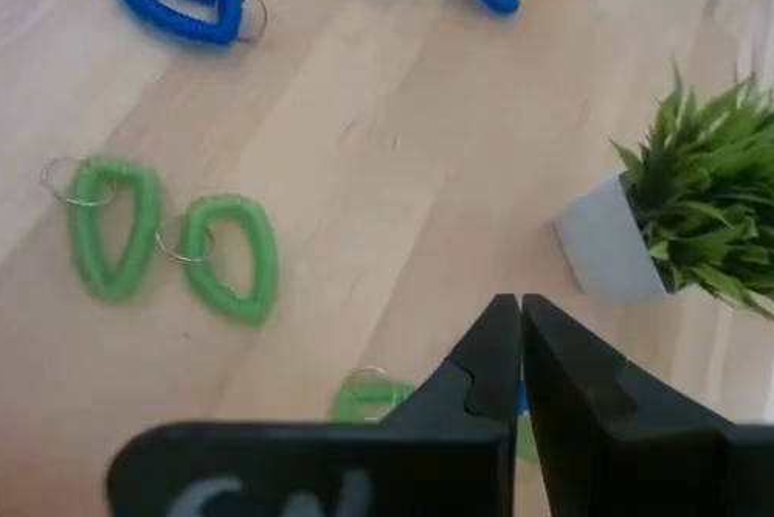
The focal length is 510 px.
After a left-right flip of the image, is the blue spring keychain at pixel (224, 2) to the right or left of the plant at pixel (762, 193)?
Right.

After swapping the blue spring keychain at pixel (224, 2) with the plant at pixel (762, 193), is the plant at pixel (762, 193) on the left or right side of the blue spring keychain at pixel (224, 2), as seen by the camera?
Left.

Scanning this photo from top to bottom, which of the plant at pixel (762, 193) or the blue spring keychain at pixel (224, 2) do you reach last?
The plant.

